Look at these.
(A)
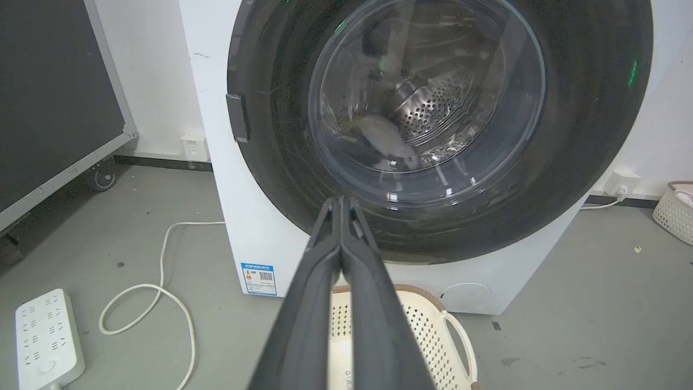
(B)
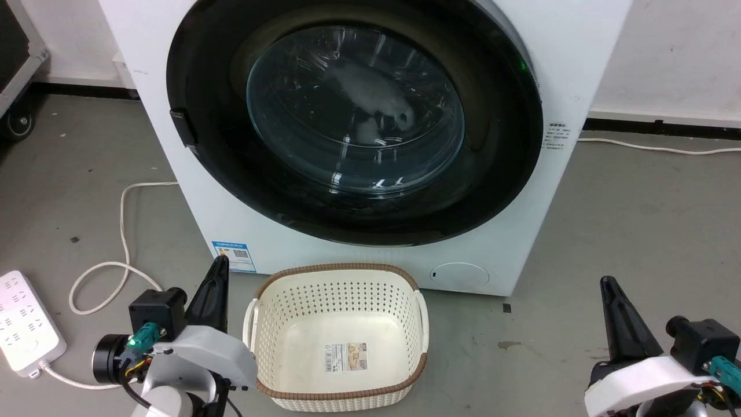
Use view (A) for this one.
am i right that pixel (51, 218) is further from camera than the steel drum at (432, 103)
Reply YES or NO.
YES.

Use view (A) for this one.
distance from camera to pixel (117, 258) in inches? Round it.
Approx. 29 inches.

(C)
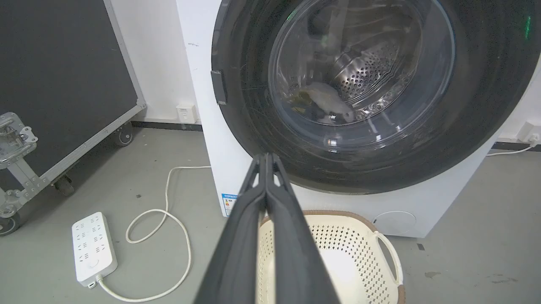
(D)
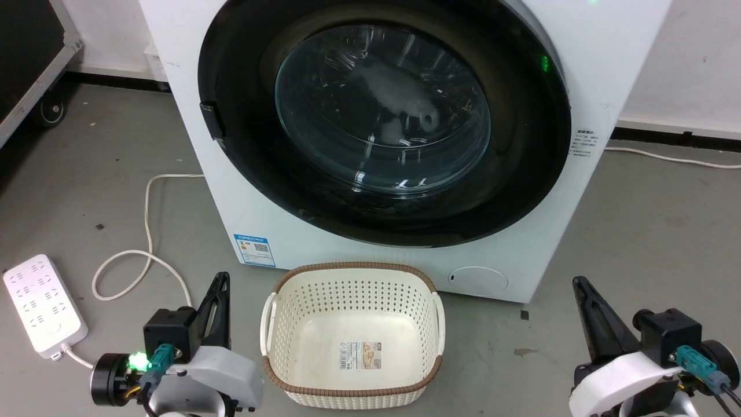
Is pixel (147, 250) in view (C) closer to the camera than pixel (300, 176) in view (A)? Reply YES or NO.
NO.

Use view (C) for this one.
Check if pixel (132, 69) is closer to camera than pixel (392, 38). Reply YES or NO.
NO.

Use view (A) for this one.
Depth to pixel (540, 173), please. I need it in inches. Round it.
Approx. 14 inches.

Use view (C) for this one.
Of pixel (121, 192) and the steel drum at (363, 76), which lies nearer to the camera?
The steel drum at (363, 76).

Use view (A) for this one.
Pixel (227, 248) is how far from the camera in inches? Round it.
Approx. 30 inches.

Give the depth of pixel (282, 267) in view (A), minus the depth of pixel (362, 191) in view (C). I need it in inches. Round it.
4 inches.

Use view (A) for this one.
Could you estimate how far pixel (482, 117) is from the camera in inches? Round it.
Approx. 15 inches.

